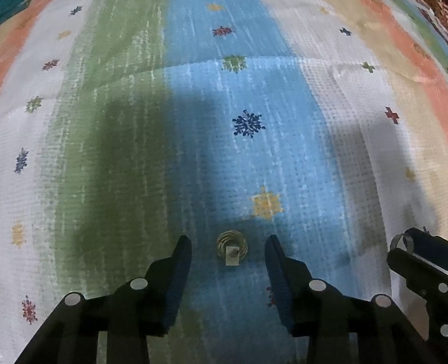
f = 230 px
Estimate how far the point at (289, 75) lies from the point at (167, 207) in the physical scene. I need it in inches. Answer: 6 inches
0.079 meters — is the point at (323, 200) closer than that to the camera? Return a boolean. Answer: False
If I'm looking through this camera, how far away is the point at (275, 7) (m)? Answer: 0.21 meters
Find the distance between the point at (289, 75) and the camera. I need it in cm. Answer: 17 centimeters
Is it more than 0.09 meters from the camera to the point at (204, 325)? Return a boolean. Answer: True
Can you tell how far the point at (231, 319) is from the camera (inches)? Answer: 5 inches
